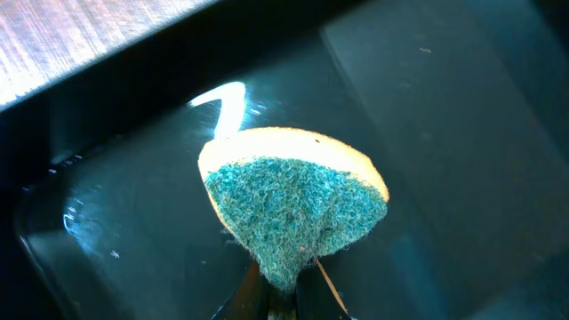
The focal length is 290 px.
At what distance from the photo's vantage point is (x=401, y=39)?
13.9cm

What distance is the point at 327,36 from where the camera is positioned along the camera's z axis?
0.443 feet

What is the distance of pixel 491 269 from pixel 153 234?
0.153 metres

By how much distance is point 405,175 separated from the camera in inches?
5.26

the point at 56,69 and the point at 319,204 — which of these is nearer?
the point at 319,204

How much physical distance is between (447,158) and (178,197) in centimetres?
12.5

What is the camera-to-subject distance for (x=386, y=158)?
0.134m

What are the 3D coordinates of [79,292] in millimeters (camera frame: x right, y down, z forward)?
(-82, 53, 114)

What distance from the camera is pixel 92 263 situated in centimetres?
11.6

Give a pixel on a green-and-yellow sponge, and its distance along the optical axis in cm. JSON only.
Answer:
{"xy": [293, 209], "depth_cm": 7.5}

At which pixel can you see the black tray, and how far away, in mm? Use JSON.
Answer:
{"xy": [445, 133], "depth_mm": 138}

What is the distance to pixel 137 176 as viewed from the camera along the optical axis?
0.121 meters

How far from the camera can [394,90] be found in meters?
0.137

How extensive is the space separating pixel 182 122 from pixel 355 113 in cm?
7.7

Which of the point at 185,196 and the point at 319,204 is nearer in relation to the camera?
the point at 319,204

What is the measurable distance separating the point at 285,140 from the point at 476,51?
12.7cm

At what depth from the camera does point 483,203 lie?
0.136 meters

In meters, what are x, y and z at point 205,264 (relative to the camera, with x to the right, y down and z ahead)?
(-0.033, 0.043, 0.121)

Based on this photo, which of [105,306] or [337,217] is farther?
[105,306]
